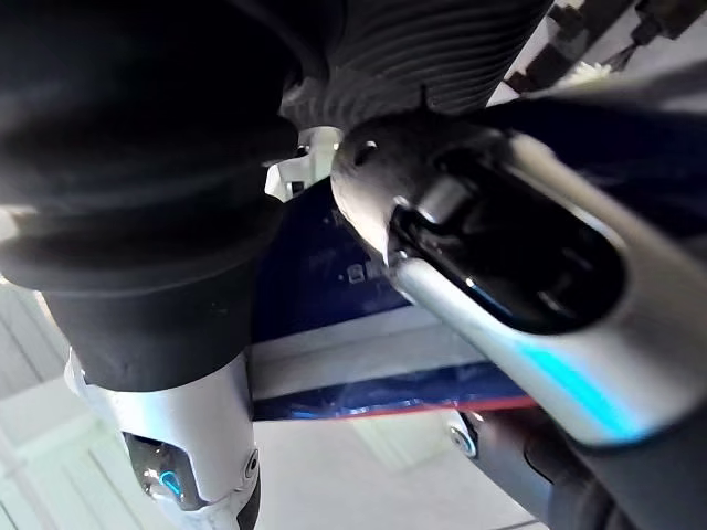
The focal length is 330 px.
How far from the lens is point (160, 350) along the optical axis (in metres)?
0.071

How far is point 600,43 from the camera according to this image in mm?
386

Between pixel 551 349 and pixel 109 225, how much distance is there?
0.219 ft

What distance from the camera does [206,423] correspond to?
8.5 cm

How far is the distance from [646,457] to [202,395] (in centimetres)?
8.4

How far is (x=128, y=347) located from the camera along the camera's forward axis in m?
0.068

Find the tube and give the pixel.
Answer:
[333,287]

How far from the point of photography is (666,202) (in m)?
0.063

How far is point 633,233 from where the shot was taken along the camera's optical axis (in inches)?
1.54

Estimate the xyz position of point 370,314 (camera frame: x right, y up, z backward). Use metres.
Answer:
(0.008, -0.010, -0.095)

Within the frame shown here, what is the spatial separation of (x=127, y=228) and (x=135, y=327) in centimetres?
2.1

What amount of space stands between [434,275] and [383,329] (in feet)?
0.150

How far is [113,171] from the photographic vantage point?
0.048 meters

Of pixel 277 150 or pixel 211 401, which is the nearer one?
pixel 277 150

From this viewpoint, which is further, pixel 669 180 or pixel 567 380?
pixel 669 180

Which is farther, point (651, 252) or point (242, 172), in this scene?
point (242, 172)

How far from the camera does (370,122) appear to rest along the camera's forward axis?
0.197 ft

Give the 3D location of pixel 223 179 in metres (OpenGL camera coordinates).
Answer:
(-0.021, 0.017, -0.058)
